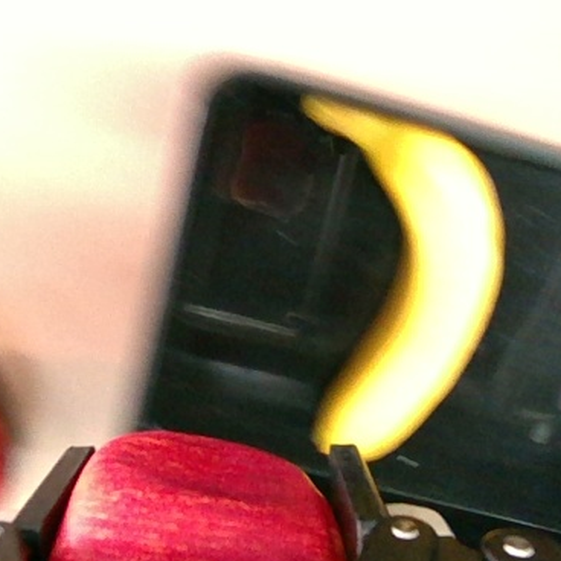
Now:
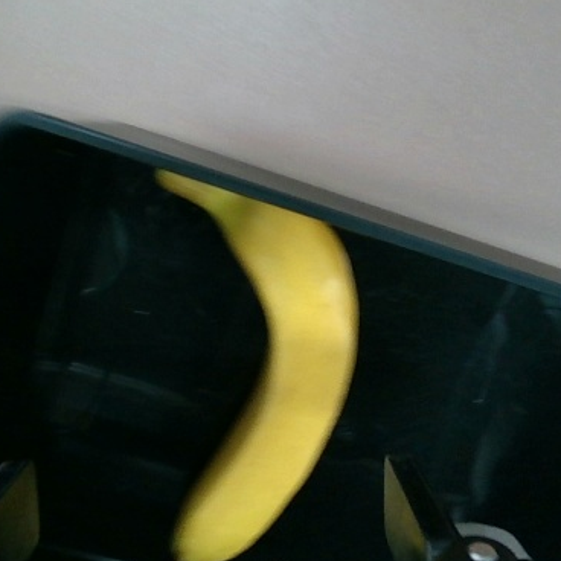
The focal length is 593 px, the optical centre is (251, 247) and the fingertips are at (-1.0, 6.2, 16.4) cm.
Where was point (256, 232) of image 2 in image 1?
[402, 157]
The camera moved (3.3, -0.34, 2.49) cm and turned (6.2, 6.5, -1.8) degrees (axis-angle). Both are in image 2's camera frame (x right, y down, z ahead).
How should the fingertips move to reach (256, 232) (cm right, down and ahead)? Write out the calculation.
Same point in image 1: (402, 157)
Lens distortion: small
Corrected for the turn = (402, 157) rotated by (-6.2, -6.5, 1.8) degrees = (333, 227)
Disparity in x = 333 - 256 = 77 px
Pixels from centre = 333 - 251 = 82 px
Depth = (focal length * move right - pixels from centre * move ahead) / disparity = (593 * 3.3 - 82 * 2.49) / 77 = (1956.9 - 204.18) / 77 = 1752.72 / 77 = 22.8 cm
Right of the camera = (x - centre x) * depth / focal length = (256 - 251) * 22.8 / 593 = 0.2 cm
Down from the camera = (y - centre y) * depth / focal length = (232 - 247) * 22.8 / 593 = -0.6 cm
From the fingertips = (right, down, depth) - fingertips = (0.2, -0.6, 22.8) - (-1.0, 6.2, 16.4) = (1.2, -6.8, 6.4) cm
If I closed now, would that point be between the fingertips? no
